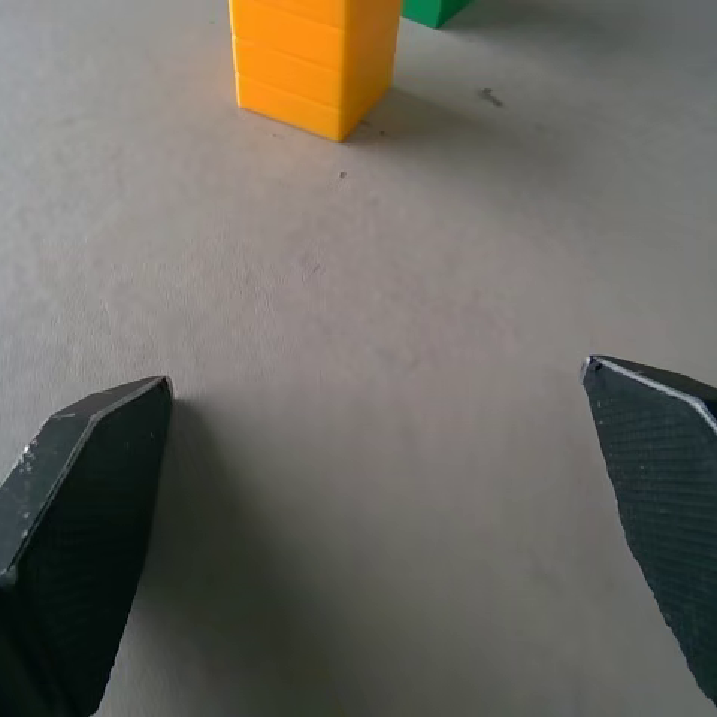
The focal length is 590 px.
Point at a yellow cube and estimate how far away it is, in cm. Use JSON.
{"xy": [312, 61], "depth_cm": 13.5}
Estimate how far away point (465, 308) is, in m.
0.12
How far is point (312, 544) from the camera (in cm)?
9.1
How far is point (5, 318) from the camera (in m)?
0.11
